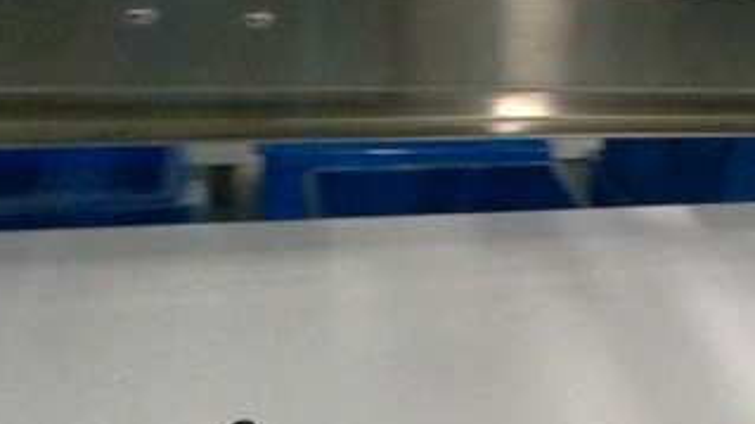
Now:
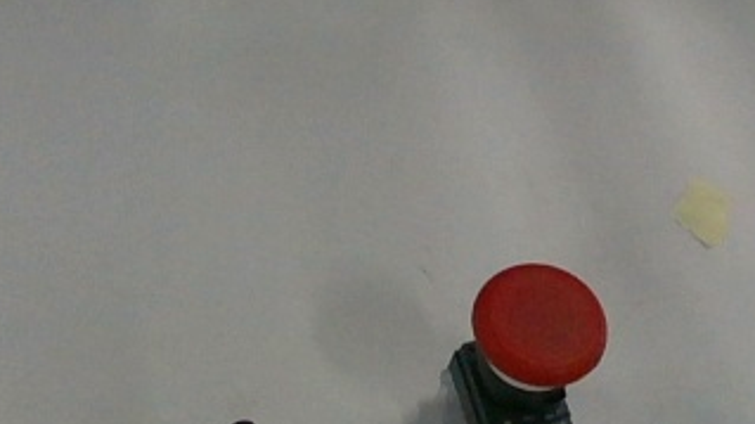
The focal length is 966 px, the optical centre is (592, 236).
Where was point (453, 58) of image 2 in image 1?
[554, 349]
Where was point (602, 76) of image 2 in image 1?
[674, 355]
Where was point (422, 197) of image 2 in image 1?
out of view
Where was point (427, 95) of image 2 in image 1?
[535, 379]
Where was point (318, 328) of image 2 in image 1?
out of view
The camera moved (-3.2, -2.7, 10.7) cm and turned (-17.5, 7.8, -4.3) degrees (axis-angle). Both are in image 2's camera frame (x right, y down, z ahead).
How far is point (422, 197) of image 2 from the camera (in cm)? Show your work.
In image 1: out of view, so can't triangulate
Estimated depth ≈ 37.3 cm
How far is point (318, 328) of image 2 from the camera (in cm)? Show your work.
In image 1: out of view, so can't triangulate
Estimated depth ≈ 32.4 cm
